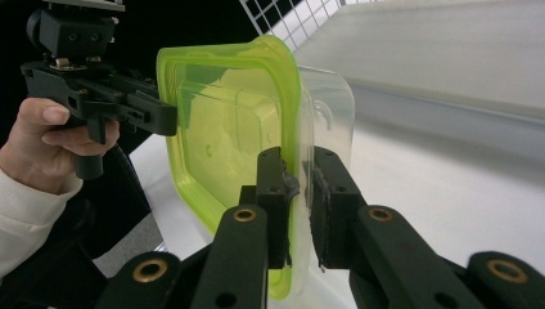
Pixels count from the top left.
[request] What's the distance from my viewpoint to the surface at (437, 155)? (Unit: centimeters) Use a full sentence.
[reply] From where the picture was taken, the surface at (437, 155) is about 21.4 cm away.
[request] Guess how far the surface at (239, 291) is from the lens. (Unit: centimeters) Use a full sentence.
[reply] The z-distance from the camera to the surface at (239, 291) is 4.8 cm.
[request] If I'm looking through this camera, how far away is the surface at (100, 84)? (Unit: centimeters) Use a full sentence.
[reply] The camera is separated from the surface at (100, 84) by 23.4 cm.
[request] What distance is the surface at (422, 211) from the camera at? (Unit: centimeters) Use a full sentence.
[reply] From the lens, the surface at (422, 211) is about 19.3 cm away.
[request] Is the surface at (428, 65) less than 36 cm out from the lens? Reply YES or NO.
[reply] YES
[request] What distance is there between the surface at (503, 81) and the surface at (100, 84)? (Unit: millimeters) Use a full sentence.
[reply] The actual distance between the surface at (503, 81) and the surface at (100, 84) is close to 319 mm.
